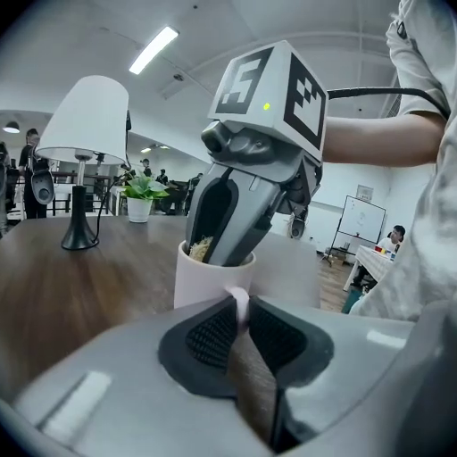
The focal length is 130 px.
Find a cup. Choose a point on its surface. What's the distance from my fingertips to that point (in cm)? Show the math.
Where the fingertips would meet: pixel (249, 292), depth ~ 11.0 cm
Cup: pixel (206, 280), depth ~ 10.7 cm
Ahead = object depth - fingertip depth = 10.7 - 11.0 = -0.3 cm
Right of the fingertips ~ -3.6 cm
Down from the fingertips ~ -1.1 cm
Distance = sqrt(ahead**2 + right**2 + down**2) = sqrt((-0.3)**2 + (-3.6)**2 + (-1.1)**2) = 3.8 cm
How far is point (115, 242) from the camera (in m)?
0.263
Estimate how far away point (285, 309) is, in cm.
7.5
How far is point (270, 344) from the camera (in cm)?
6.8
